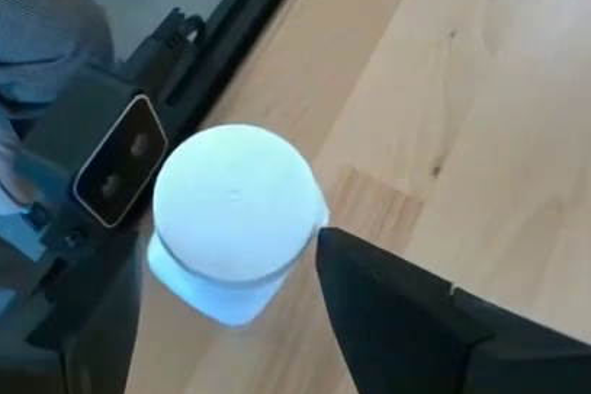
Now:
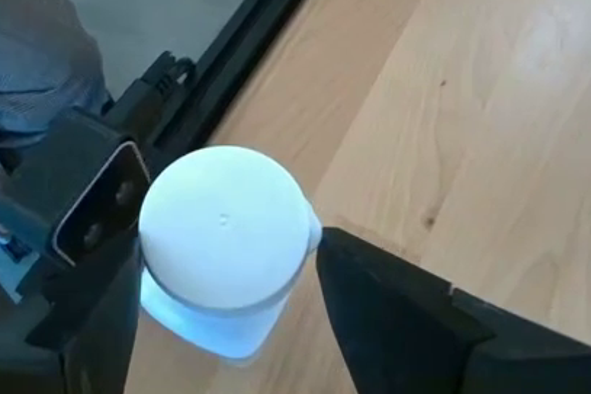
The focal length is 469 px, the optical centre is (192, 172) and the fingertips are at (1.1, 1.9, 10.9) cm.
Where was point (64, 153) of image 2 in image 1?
[79, 106]
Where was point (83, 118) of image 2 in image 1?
[96, 73]
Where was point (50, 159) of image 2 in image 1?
[65, 111]
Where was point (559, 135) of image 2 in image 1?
[569, 83]
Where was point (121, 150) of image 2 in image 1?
[134, 103]
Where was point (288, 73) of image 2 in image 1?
[297, 28]
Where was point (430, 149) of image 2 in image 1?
[438, 99]
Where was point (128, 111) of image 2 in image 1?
[140, 65]
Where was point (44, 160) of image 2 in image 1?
[60, 113]
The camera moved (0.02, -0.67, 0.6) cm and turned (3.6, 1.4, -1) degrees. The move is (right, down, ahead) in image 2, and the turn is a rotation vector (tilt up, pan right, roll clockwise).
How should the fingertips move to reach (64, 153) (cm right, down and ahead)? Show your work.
Same point in image 1: (79, 106)
Lens distortion: small
Corrected for the turn = (79, 106) rotated by (-3.6, -1.4, 1) degrees = (69, 133)
Shift in y = 133 - 153 = -20 px
Pixels from centre = 133 - 172 = -39 px
Depth = (focal length * move down - pixels from centre * move ahead) / shift = (469 * (-0.67) - (-39) * 0.6) / (-20) = (-314.23 - (-23.4)) / (-20) = -290.83 / (-20) = 14.5 cm
Right of the camera = (x - centre x) * depth / focal length = (64 - 192) * 14.5 / 469 = -4.0 cm
Down from the camera = (y - centre y) * depth / focal length = (153 - 172) * 14.5 / 469 = -0.6 cm
Offset = (right, down, depth) - fingertips = (-4.0, -0.6, 14.5) - (1.1, 1.9, 10.9) = (-5.1, -2.5, 3.6) cm
Would the fingertips close on that exact spot? no
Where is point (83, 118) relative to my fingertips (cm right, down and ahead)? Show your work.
Same point in image 1: (96, 73)
Lens distortion: small
Corrected for the turn = (96, 73) rotated by (-3.6, -1.4, 1) degrees = (87, 101)
Shift in y = 101 - 118 = -17 px
Pixels from centre = 101 - 172 = -71 px
Depth = (focal length * move down - pixels from centre * move ahead) / shift = (469 * (-0.67) - (-71) * 0.6) / (-17) = (-314.23 - (-42.6)) / (-17) = -271.63 / (-17) = 16.0 cm
Right of the camera = (x - centre x) * depth / focal length = (83 - 192) * 16.0 / 469 = -3.7 cm
Down from the camera = (y - centre y) * depth / focal length = (118 - 172) * 16.0 / 469 = -1.8 cm
Offset = (right, down, depth) - fingertips = (-3.7, -1.8, 16.0) - (1.1, 1.9, 10.9) = (-4.8, -3.7, 5.1) cm
Would the fingertips close on that exact spot? no
